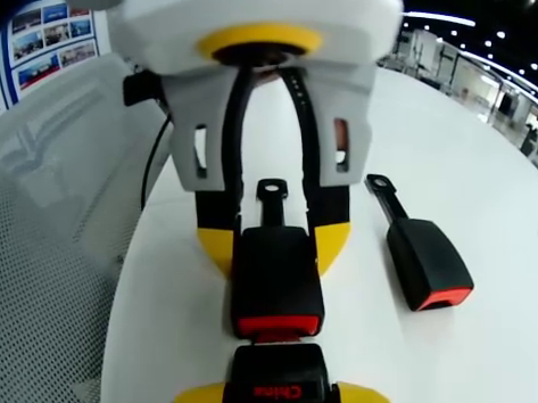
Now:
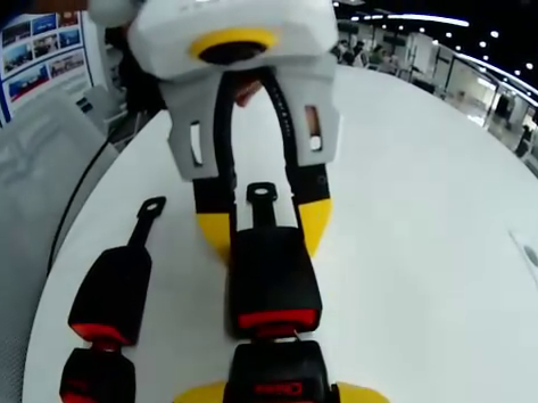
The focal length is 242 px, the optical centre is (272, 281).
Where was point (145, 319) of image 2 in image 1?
hidden
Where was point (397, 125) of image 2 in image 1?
[441, 131]
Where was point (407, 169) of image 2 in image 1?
[465, 174]
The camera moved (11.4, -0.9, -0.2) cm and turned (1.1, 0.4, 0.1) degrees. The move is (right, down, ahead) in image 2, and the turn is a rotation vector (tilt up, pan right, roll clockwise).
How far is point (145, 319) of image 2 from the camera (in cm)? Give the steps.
Match in image 1: hidden, so can't triangulate
Estimated depth ≈ 15.4 cm
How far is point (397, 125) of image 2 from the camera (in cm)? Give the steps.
Match in image 1: (441, 131)
Lens distortion: too large to triangulate
Estimated depth ≈ 35.9 cm
